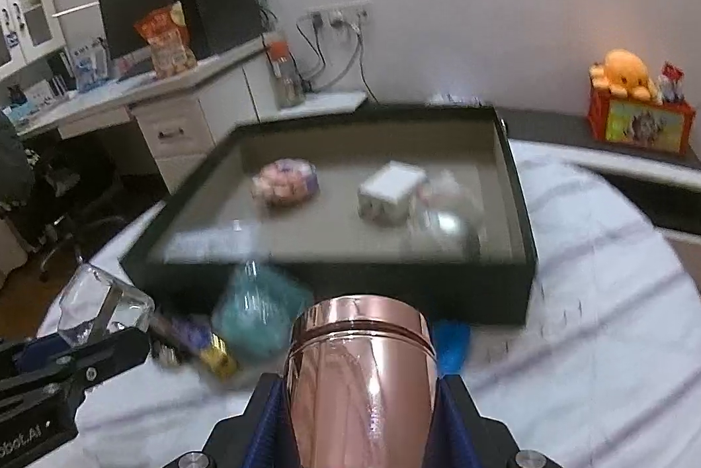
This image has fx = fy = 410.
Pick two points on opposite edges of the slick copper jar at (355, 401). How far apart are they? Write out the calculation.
Actual span ~ 3.7 cm
Edges: (287, 401), (434, 403)
Apparent span = sqrt((434 - 287)**2 + (403 - 401)**2) = 147 px
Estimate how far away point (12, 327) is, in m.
1.473
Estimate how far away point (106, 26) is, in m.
1.291
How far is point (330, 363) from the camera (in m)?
0.099
